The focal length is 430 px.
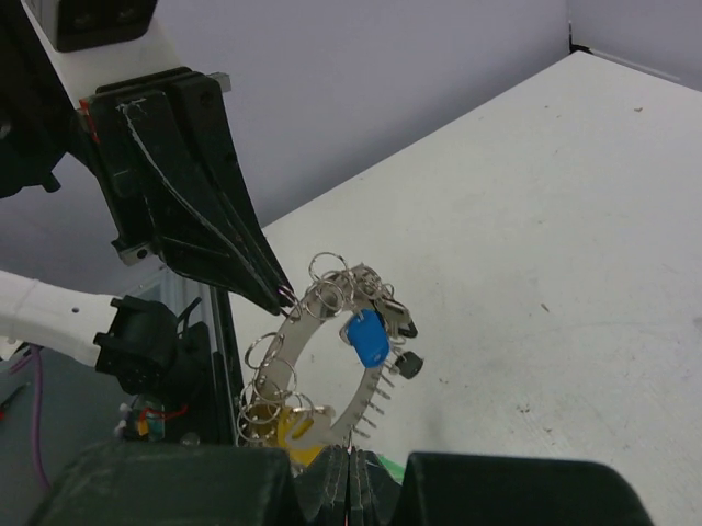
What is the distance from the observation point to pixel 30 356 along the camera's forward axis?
2.344 feet

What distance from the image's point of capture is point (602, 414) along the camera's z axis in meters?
0.356

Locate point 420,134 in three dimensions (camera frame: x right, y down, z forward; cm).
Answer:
(12.7, -22.6, 76.6)

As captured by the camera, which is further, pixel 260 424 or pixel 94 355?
pixel 94 355

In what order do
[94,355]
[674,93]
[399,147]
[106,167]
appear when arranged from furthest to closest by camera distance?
[399,147]
[674,93]
[94,355]
[106,167]

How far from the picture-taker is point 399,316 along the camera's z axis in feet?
0.835

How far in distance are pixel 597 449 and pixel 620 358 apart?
0.086 m

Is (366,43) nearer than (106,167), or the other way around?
(106,167)

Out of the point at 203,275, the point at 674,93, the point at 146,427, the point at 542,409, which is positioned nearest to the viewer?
the point at 203,275

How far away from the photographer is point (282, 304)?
0.710 feet

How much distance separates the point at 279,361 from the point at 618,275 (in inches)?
14.85

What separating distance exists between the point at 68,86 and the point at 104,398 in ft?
1.817

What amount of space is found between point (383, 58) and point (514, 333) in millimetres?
465

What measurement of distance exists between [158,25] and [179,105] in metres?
0.038

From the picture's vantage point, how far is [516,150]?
0.621 m

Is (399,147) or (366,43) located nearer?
(366,43)

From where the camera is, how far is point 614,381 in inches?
14.54

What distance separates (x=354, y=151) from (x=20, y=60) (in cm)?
54.9

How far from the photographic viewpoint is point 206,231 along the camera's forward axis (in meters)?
0.218

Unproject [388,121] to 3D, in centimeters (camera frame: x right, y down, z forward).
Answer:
(6.8, -23.9, 73.3)

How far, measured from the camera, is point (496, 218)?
54.8cm

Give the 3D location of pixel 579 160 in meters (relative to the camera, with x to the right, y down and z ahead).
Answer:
(0.300, -0.132, 0.558)

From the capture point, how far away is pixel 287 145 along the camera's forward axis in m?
0.704
